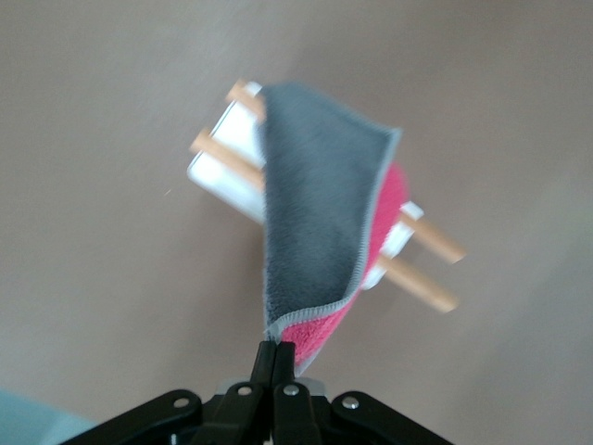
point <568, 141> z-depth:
0.427m
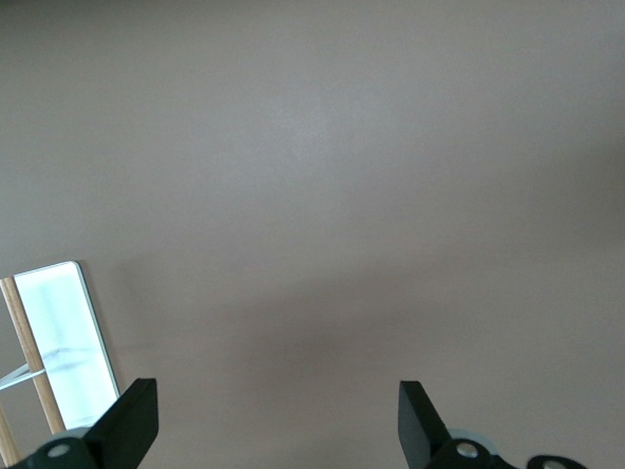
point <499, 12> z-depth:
0.523m
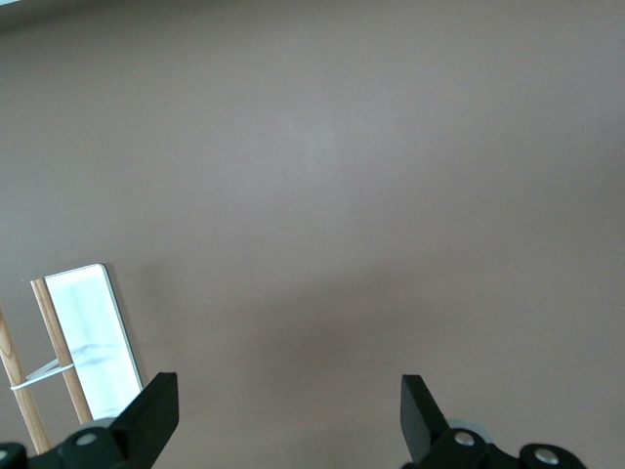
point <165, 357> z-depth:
0.590m
